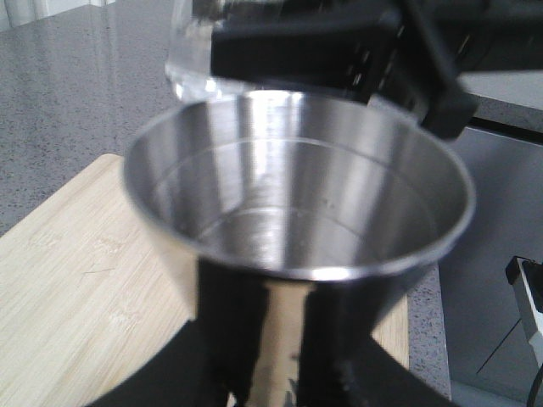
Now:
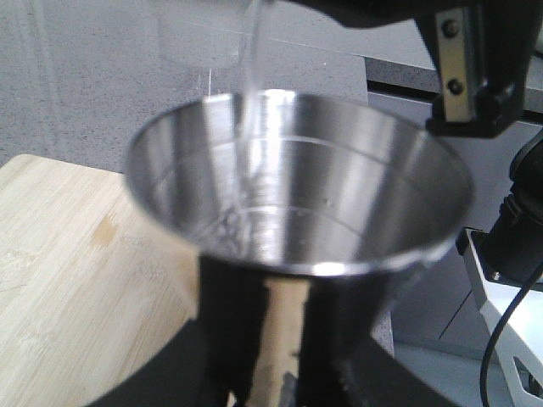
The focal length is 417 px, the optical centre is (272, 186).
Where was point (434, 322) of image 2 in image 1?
[473, 355]
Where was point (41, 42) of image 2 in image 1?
[119, 54]
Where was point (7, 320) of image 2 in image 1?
[99, 297]
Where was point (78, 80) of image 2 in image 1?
[152, 91]
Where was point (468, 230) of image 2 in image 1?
[520, 259]
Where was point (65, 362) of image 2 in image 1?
[149, 339]
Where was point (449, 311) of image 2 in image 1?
[489, 345]
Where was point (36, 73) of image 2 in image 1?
[115, 82]
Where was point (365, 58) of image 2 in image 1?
hidden
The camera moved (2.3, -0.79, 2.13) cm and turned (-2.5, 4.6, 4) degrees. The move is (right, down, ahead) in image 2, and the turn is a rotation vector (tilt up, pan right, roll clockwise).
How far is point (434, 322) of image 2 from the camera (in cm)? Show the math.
Match in image 1: (473, 355)
Lens distortion: small
Corrected for the turn = (473, 355) rotated by (2.5, -4.6, -4) degrees = (440, 316)
Shift in x = 440 - 434 = 6 px, too small to triangulate
Depth by eye ≈ 110.3 cm
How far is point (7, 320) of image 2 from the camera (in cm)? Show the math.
Match in image 1: (99, 297)
Lens distortion: small
Corrected for the turn = (99, 297) rotated by (2.5, -4.6, -4) degrees = (69, 295)
Shift in x = 69 - 7 = 62 px
Pixels from centre = 69 - 272 = -203 px
Depth = (focal length × move right - pixels from centre × move ahead) / shift = (417 × 2.3 - (-203) × 2.13) / 62 = (959.1 - (-432.39)) / 62 = 1391.49 / 62 = 22.4 cm
